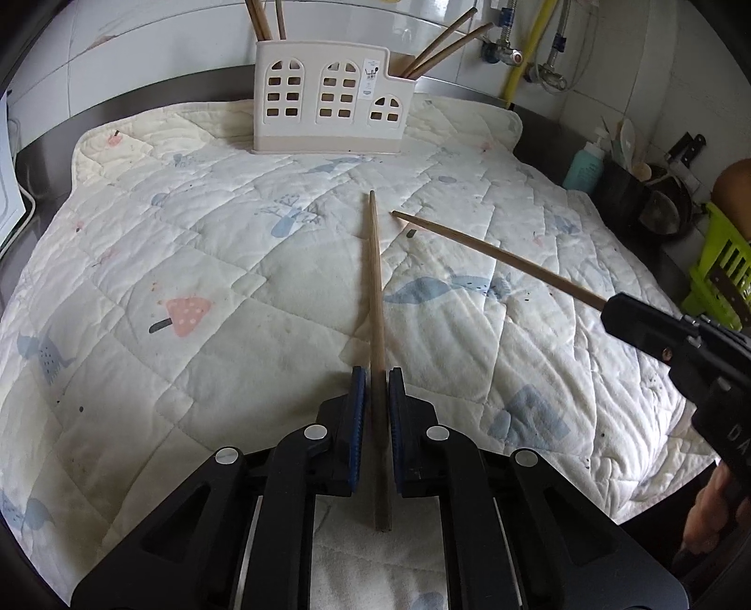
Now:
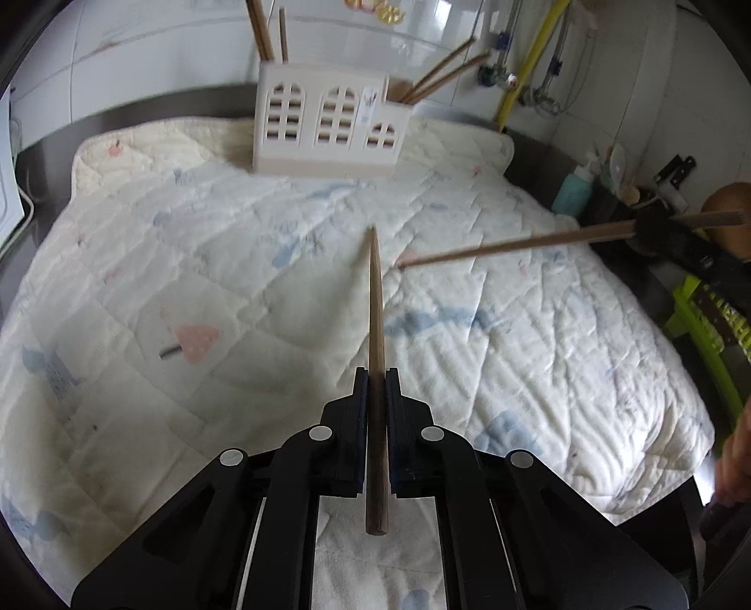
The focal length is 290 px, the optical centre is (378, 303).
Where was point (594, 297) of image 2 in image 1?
[611, 271]
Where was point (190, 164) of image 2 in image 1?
[191, 148]
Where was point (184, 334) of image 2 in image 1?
[175, 307]
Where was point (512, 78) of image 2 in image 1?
[516, 53]
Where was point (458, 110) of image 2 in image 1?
[463, 86]
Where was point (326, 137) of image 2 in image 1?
[328, 112]
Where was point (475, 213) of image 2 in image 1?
[485, 186]
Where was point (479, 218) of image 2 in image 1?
[490, 190]
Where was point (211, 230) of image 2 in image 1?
[210, 206]
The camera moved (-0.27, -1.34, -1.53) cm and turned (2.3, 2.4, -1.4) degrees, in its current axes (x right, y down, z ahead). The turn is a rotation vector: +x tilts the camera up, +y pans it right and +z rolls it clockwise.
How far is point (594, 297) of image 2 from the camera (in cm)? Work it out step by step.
In image 1: (611, 271)
Lens distortion: too large to triangulate
Depth by eye ~ 27.6 cm
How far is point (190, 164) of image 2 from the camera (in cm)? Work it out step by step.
In image 1: (191, 148)
Lens distortion: too large to triangulate
Depth by eye ~ 30.1 cm
